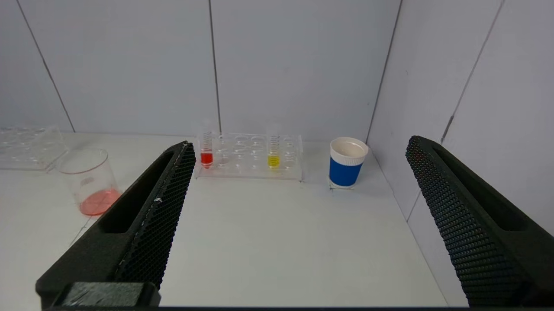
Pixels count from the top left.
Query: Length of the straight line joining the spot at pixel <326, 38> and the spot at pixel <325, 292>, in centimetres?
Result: 50.7 centimetres
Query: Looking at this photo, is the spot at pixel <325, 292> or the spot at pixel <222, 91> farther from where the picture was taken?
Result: the spot at pixel <222, 91>
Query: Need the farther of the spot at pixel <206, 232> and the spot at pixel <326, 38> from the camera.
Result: the spot at pixel <326, 38>
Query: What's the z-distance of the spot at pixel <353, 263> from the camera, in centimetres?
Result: 46.1 centimetres
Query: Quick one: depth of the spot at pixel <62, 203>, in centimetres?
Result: 54.1 centimetres
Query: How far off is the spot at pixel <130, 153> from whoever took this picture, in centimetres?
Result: 68.5 centimetres
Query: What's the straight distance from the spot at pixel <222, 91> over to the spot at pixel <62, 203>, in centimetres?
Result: 40.5 centimetres
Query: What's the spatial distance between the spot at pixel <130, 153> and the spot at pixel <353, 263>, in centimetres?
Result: 56.4 centimetres
